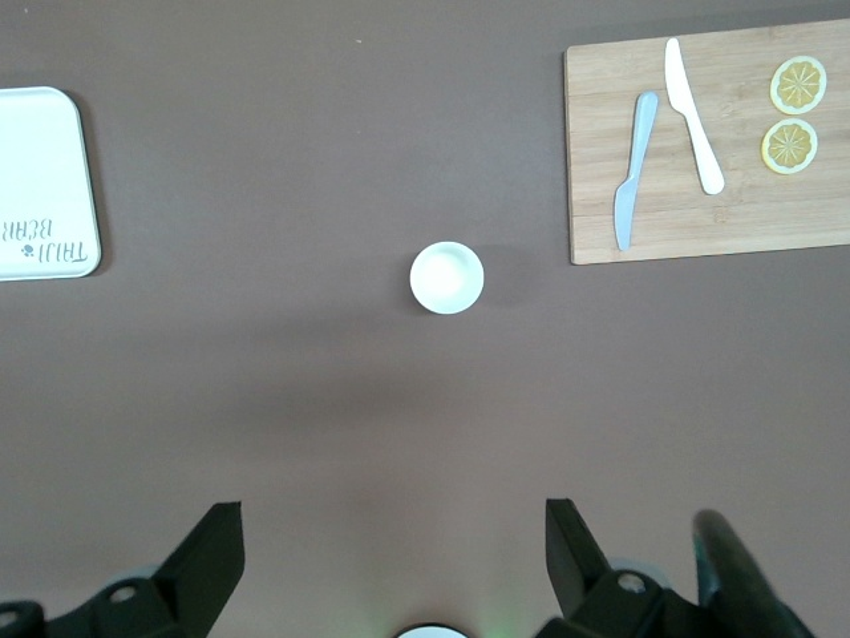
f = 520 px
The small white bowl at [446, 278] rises 58 mm from the table.
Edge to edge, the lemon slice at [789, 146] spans 59 mm.
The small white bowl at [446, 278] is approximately 79 mm in width.
